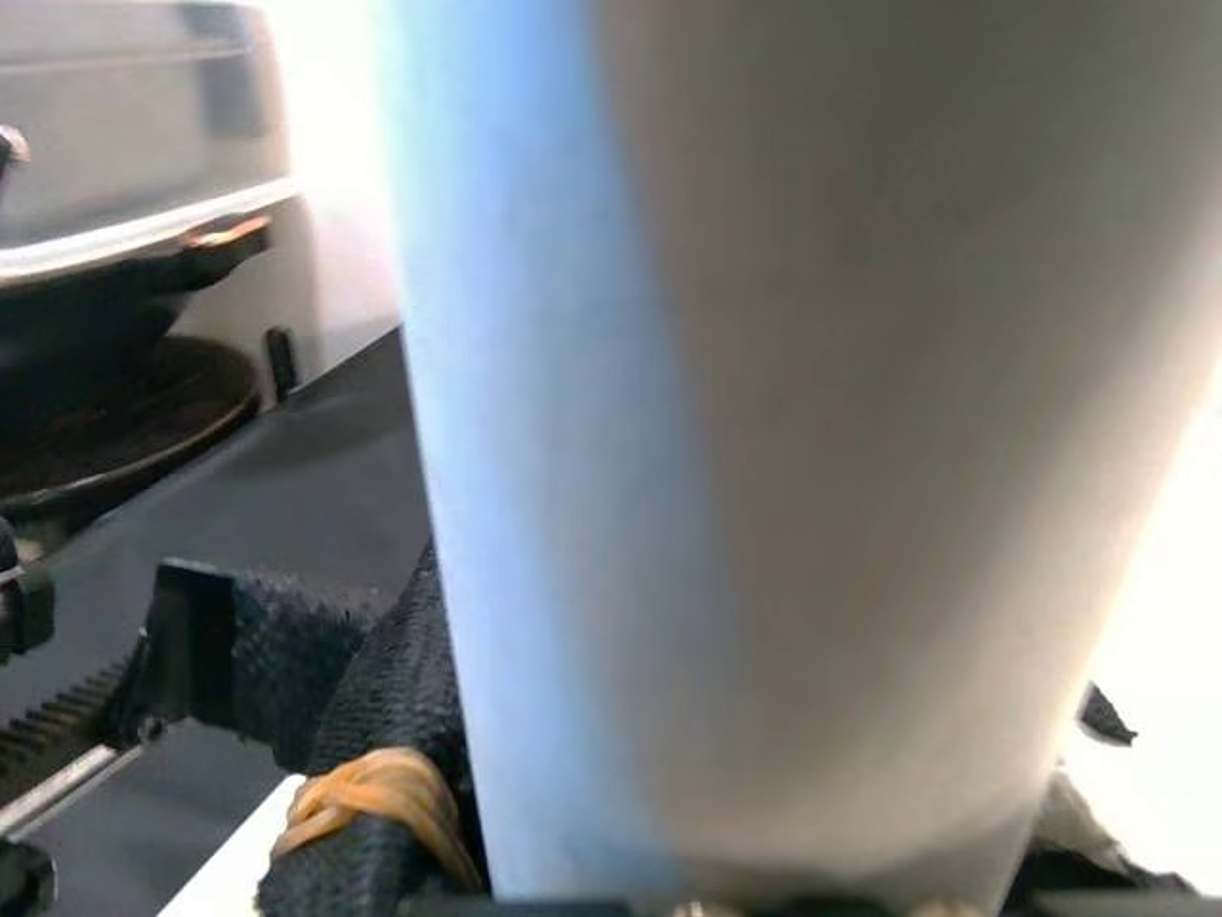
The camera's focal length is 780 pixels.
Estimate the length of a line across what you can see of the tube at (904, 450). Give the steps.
Physical span ≈ 5.1 cm
Opposite edges: (422, 450), (1175, 450)
Span in pixels = 1175 - 422 = 753 px
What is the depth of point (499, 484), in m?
0.051
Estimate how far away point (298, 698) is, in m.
0.086
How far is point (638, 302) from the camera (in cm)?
4.2
